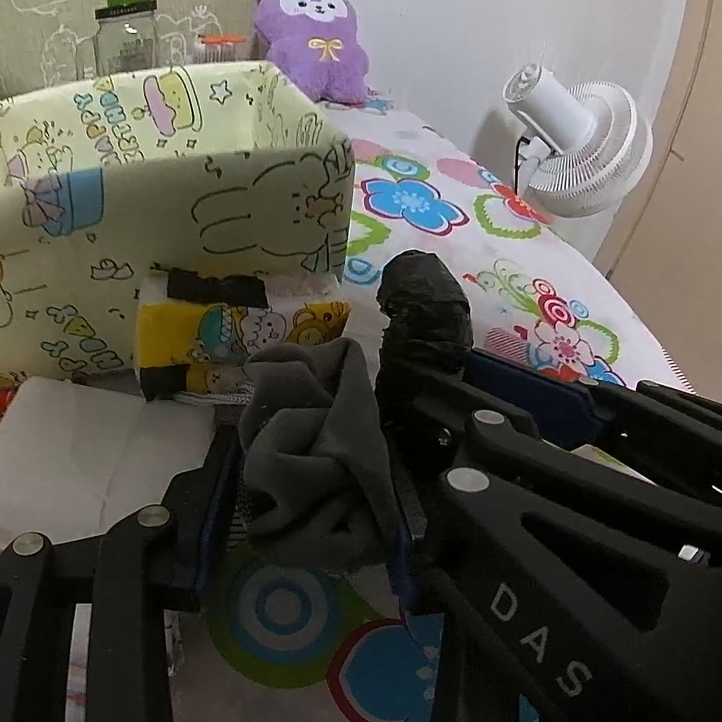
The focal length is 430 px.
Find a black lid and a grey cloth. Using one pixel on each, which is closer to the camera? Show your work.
Black lid: at (137, 5), depth ≈ 33.3 cm
Grey cloth: at (317, 485), depth ≈ 7.8 cm
Depths: 7.8 < 33.3
Closer to the camera: grey cloth
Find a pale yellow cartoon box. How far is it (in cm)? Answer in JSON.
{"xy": [7, 258], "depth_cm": 11.8}
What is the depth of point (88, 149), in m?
0.228
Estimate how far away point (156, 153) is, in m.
0.244
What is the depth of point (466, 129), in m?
0.727
